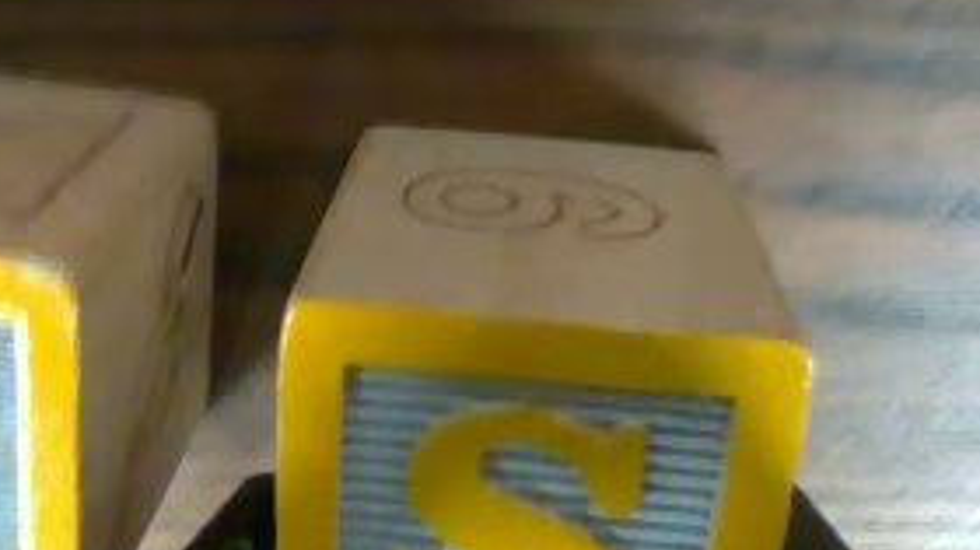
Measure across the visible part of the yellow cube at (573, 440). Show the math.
Real size ≈ 3.1 cm
Opposite edges: (280, 414), (796, 460)
Apparent size = √((796 - 280)² + (460 - 414)²) = 518 px
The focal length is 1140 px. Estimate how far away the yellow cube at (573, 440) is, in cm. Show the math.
Depth = focal length · real size / apparent size = 1140 · 3.1 / 518 = 6.8 cm
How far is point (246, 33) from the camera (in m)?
0.092
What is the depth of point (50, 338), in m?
0.067
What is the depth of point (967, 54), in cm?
8.9
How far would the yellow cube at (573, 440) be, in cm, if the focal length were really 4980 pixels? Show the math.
Depth = focal length · real size / apparent size = 4980 · 3.1 / 518 = 29.8 cm
